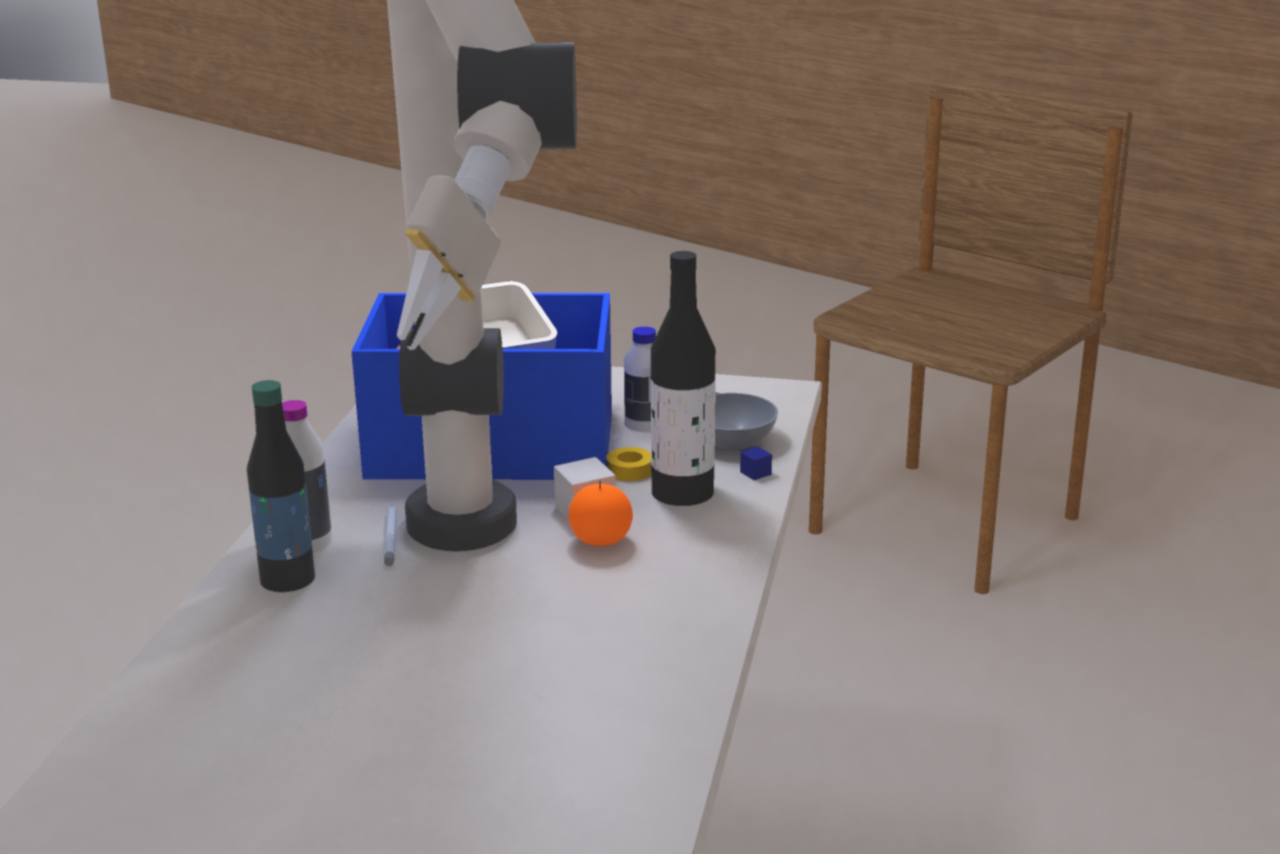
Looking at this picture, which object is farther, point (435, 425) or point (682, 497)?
point (682, 497)

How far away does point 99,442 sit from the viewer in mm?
3808

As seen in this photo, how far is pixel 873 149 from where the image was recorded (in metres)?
4.537

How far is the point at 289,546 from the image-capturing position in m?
1.783

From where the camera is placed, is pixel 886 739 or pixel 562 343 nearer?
pixel 562 343

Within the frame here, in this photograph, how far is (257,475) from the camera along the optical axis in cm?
174.8

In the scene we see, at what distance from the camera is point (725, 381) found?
2.316 metres

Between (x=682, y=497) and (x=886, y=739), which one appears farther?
(x=886, y=739)

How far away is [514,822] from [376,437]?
0.701 m

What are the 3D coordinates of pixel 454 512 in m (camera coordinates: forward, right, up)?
(1.888, -0.210, -0.097)

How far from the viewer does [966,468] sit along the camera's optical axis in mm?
3650

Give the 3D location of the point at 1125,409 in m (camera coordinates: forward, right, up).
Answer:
(3.927, 1.146, 0.041)

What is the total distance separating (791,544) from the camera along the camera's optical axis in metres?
3.346

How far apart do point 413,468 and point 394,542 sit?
0.175m

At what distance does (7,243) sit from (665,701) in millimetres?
4101

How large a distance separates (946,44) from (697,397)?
2652mm

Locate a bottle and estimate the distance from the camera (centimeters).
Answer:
(638, 380), 213.8 centimeters

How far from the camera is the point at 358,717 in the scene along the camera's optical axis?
62.58 inches
